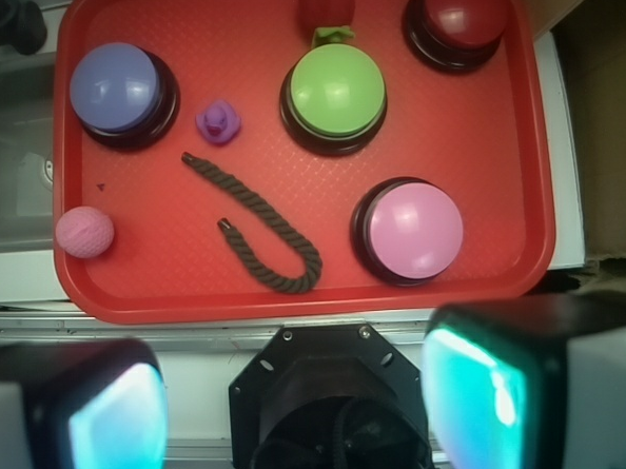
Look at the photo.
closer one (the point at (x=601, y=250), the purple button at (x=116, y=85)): The purple button at (x=116, y=85).
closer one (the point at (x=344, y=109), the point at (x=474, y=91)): The point at (x=344, y=109).
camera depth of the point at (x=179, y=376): 27.7 centimeters.
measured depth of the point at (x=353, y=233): 27.9 centimeters.
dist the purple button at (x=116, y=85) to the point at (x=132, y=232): 11.4 centimeters.
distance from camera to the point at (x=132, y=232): 27.7 centimeters.
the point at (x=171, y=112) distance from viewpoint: 27.2 centimeters.
